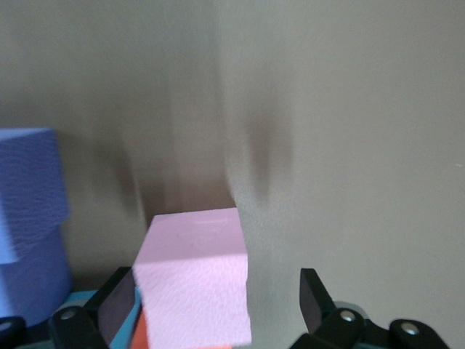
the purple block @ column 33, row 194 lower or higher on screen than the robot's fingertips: Higher.
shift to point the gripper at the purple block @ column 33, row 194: Left by 10.1 centimeters, up by 5.4 centimeters.
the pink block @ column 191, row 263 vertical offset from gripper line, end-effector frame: Up by 2.4 centimeters.
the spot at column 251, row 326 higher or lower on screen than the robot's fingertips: Lower.
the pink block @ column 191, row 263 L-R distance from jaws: Left by 1.0 centimeters.
